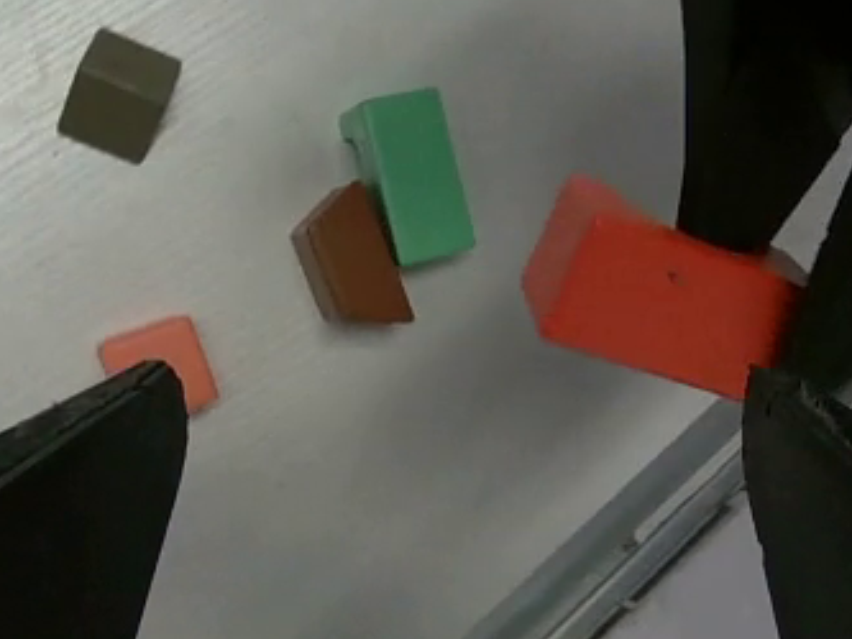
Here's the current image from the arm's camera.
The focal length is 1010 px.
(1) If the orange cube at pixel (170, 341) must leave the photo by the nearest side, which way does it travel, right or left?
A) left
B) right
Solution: A)
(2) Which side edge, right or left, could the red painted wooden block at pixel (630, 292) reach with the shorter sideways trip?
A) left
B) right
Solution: B)
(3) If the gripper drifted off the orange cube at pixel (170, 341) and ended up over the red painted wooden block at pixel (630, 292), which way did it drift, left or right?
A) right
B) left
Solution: A)
